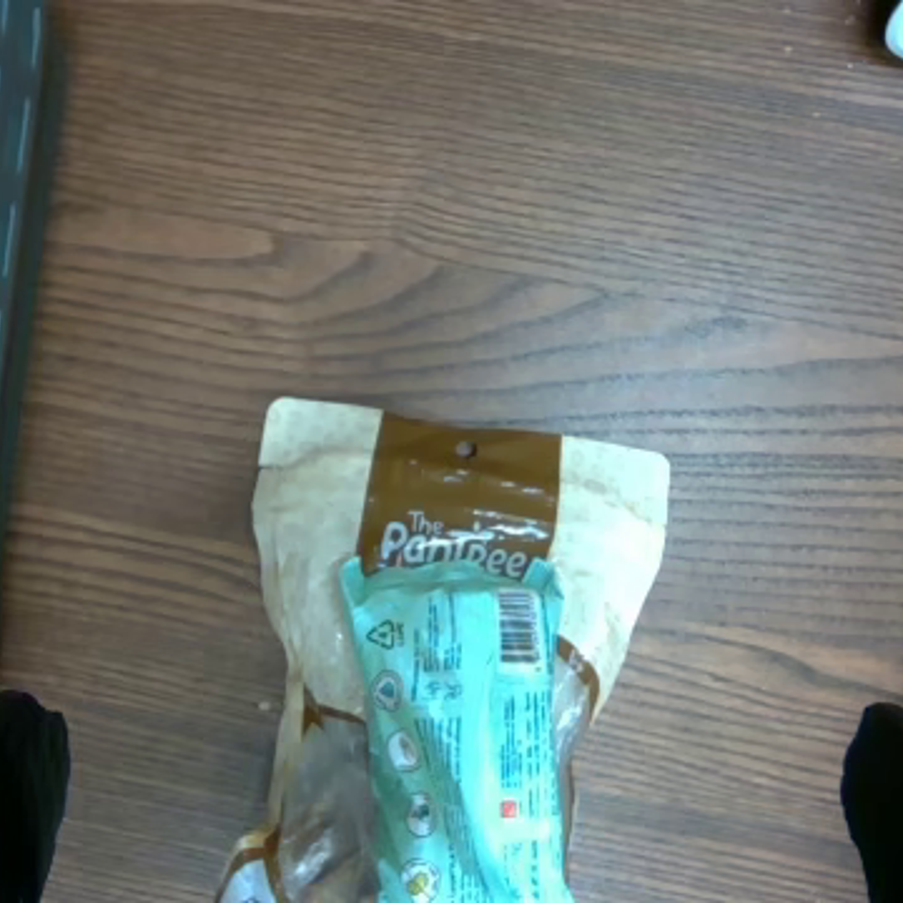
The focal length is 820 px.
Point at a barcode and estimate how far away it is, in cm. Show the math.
Position in the image: (520, 600)
Edges: (520, 590), (520, 663)
Span in the image = 663 - 590 = 73 px
Actual span ~ 2.4 cm
Distance = focal length * actual span / span in the image = 820 * 2.4 / 73 = 27.0 cm
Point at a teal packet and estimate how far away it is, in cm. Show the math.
Position in the image: (452, 623)
Edges: (371, 733), (554, 728)
Span in the image = sqrt((554 - 371)**2 + (733 - 728)**2) = 183 px
Actual span ~ 6.0 cm
Distance = focal length * actual span / span in the image = 820 * 6.0 / 183 = 26.9 cm
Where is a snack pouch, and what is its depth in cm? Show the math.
Position in the image: (425, 517)
Edges: (286, 653), (613, 682)
Span in the image = sqrt((613 - 286)**2 + (682 - 653)**2) = 328 px
Actual span ~ 12.2 cm
Distance = focal length * actual span / span in the image = 820 * 12.2 / 328 = 30.5 cm
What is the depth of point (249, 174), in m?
0.320
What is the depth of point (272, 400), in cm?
31.8
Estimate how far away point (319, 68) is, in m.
0.320
